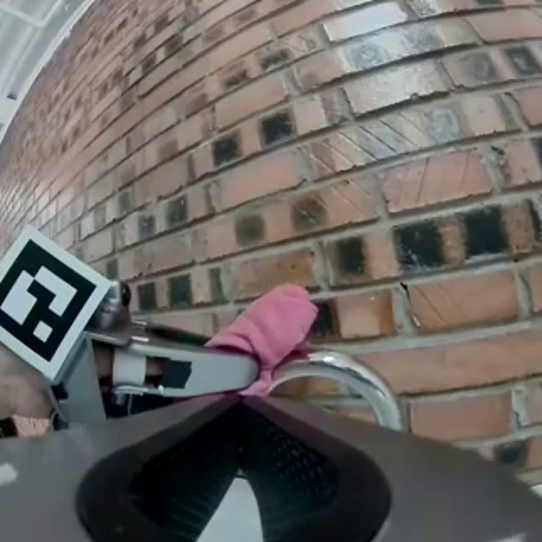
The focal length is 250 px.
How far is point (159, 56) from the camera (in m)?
0.419
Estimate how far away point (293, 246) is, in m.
0.286
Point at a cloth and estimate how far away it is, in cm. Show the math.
Position in the image: (270, 322)
Edge pixels: (247, 309), (288, 358)
Size in pixels = √((288 - 247)² + (358 - 309)²) = 64 px
True size ≈ 5.1 cm
Depth = focal length · true size / size in pixels = 250 · 5.1 / 64 = 19.9 cm
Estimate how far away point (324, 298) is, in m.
0.269
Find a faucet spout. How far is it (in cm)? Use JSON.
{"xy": [357, 379], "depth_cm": 17.3}
